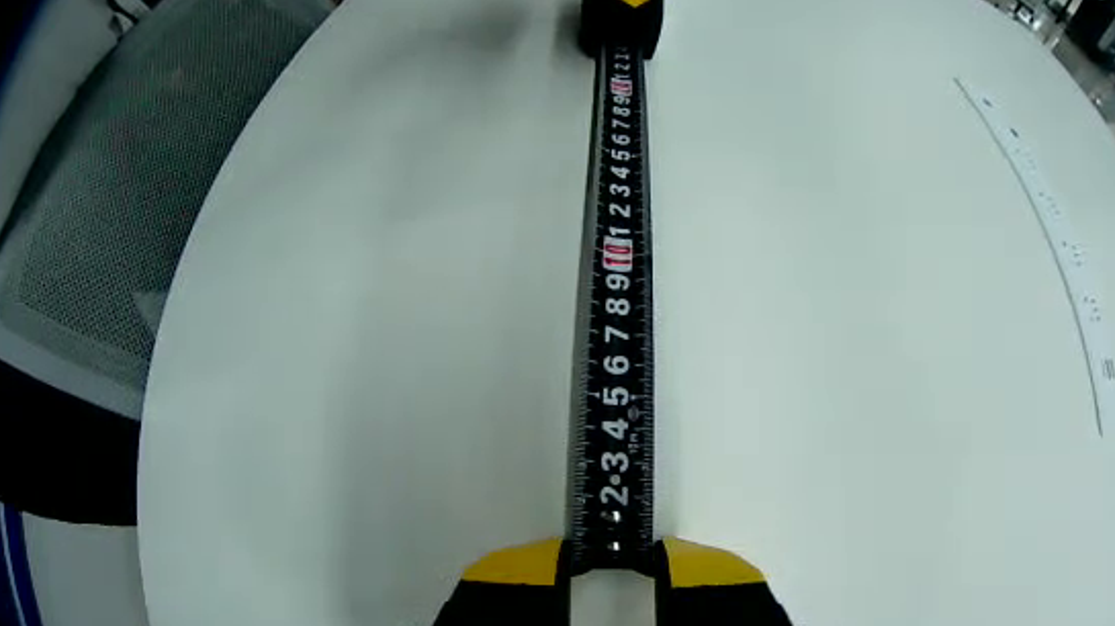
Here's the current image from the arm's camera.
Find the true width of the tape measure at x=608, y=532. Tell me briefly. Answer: The width across the tape measure at x=608, y=532 works out to 2.3 cm.
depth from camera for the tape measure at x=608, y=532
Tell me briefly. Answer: From the viewpoint of this photo, the tape measure at x=608, y=532 is 10.9 cm away.
